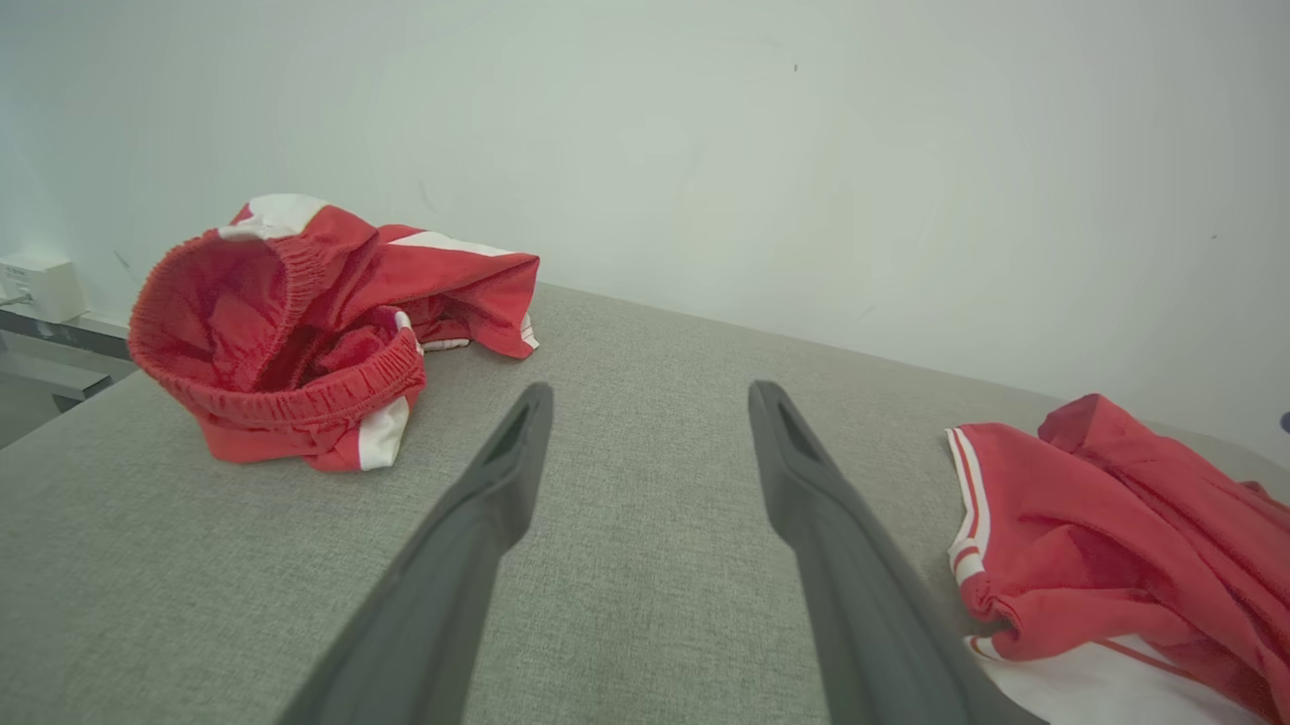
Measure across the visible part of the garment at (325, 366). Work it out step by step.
Physical size ≈ 12.1 cm
Edges: (302, 455), (363, 221)
Size in the image = √((363 − 302)² + (455 − 221)²) = 242 px
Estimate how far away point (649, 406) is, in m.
0.311
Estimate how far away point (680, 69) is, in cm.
51.3
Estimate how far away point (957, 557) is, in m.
0.246
